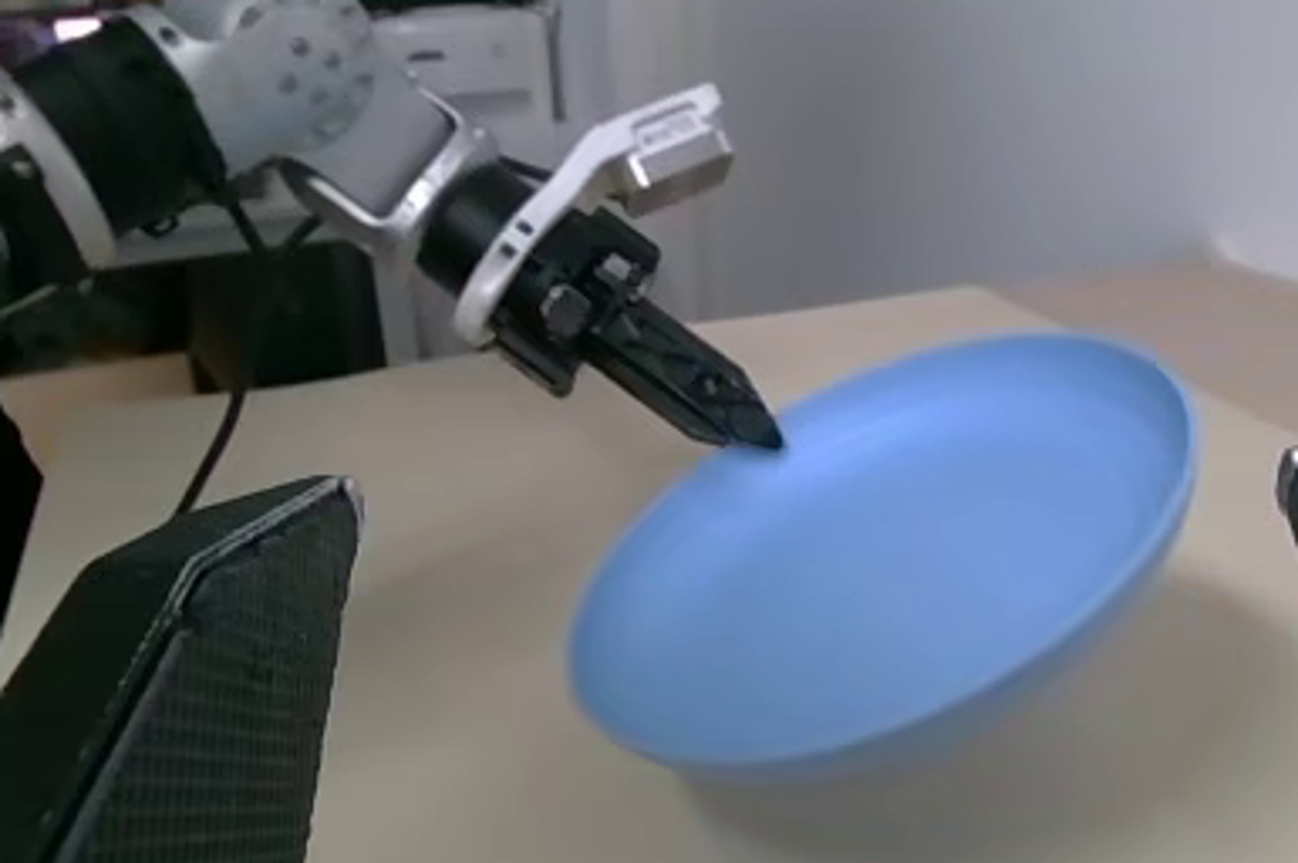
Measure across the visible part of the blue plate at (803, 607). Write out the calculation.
Real size ≈ 19.1 cm
Opposite edges: (591, 714), (1191, 414)
Size in the image = √((1191 − 591)² + (714 − 414)²) = 671 px
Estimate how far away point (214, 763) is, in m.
0.073
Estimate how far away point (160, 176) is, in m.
0.422
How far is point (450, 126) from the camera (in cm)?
48.4
